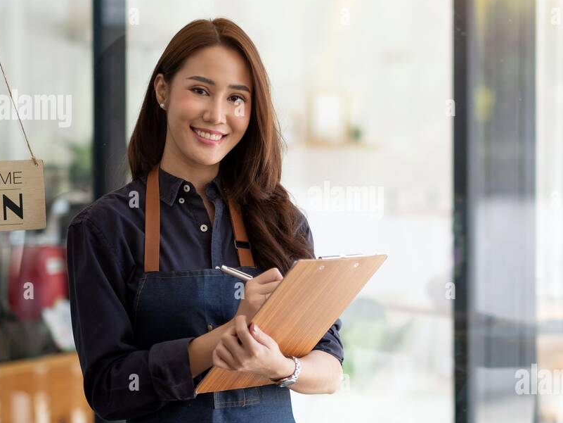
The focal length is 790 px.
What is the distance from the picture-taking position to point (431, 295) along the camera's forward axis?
108 inches

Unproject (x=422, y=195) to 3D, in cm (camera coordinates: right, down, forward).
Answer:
(50, -6, 276)

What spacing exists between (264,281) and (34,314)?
5.61ft

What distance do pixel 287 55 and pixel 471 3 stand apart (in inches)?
26.8

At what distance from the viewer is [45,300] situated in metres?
2.80

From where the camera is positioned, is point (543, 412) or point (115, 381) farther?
point (543, 412)

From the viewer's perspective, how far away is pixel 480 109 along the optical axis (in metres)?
2.78

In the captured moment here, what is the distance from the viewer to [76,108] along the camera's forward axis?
110 inches

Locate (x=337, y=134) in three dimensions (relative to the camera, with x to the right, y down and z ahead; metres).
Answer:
(0.19, -0.27, 2.75)

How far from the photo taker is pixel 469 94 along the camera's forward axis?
9.12 ft

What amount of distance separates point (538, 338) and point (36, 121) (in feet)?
6.30

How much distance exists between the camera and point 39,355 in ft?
9.13

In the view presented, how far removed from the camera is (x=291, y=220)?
1.58 metres

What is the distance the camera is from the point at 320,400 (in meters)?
2.74

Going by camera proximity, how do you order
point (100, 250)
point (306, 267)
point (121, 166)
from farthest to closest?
point (121, 166)
point (100, 250)
point (306, 267)

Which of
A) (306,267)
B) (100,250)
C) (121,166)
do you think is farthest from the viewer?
(121,166)

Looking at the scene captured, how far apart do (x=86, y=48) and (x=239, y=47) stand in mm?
1453

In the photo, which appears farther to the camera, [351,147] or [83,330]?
[351,147]

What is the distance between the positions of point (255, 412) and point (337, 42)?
1636 mm

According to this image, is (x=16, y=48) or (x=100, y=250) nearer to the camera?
(x=100, y=250)

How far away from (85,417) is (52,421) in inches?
4.4

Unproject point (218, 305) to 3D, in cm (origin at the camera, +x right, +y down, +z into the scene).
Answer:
(-11, 17, 146)

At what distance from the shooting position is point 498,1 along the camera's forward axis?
278 cm
